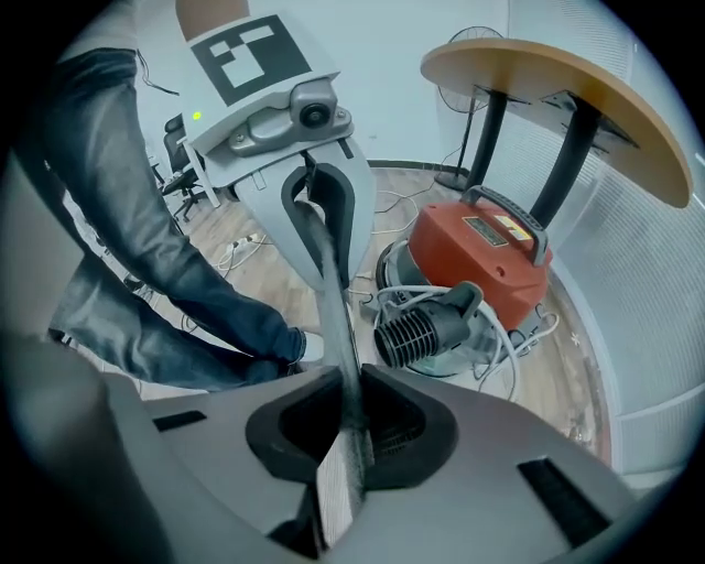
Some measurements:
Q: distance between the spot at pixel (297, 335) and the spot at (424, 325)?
41.4 cm
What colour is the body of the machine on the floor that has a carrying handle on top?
The machine's body is red-orange.
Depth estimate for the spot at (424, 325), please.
16.3 cm
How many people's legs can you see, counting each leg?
I can see two legs.
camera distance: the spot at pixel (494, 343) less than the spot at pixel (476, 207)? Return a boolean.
True
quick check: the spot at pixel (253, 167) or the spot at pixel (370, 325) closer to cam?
The spot at pixel (253, 167)
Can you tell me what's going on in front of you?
Two grippers are holding a long, thin grey item between them in a room where a person in jeans stands on the left and a machine with a cable sits on the wooden floor near a round-edged table.
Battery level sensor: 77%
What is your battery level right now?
It's at 77%.
